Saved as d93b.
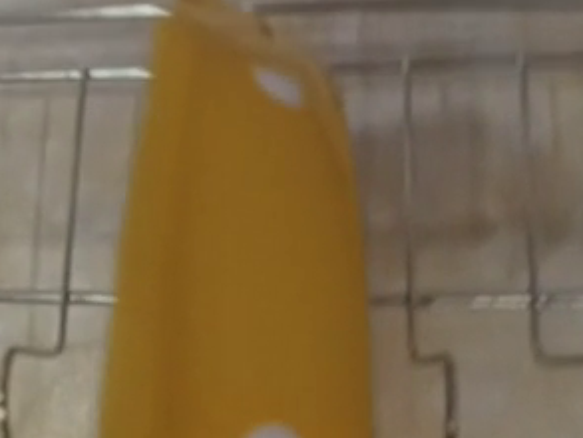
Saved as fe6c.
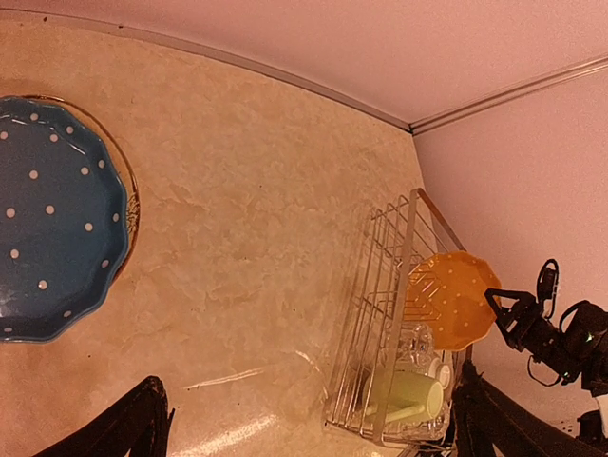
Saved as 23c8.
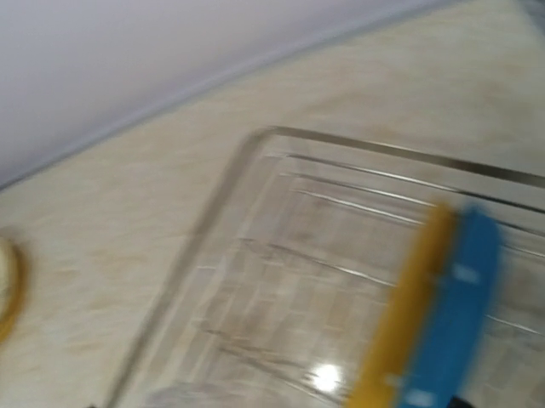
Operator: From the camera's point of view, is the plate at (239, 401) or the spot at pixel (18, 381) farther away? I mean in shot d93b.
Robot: spot at pixel (18, 381)
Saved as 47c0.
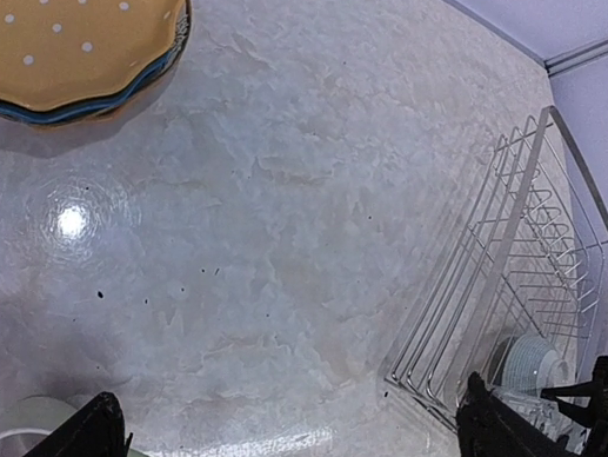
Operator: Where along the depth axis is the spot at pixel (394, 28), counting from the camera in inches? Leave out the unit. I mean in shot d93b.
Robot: 11.3
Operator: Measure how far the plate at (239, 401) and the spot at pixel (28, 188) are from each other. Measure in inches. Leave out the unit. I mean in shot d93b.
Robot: 8.8
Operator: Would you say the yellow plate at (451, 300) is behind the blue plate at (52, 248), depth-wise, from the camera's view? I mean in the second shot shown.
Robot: yes
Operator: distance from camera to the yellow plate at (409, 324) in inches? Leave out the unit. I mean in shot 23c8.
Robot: 7.1
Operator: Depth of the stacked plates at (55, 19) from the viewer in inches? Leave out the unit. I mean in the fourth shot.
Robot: 8.7
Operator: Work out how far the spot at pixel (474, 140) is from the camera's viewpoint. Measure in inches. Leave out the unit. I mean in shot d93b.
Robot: 11.0
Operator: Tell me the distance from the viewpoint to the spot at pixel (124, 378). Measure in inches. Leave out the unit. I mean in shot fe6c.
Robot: 10.4
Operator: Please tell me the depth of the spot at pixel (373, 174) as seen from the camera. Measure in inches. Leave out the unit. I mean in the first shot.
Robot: 11.1
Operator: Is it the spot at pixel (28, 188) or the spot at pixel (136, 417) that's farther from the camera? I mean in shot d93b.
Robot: spot at pixel (28, 188)
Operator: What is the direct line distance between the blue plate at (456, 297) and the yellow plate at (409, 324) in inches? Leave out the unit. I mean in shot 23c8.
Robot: 0.9
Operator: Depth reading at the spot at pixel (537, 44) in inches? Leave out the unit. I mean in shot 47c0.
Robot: 27.7
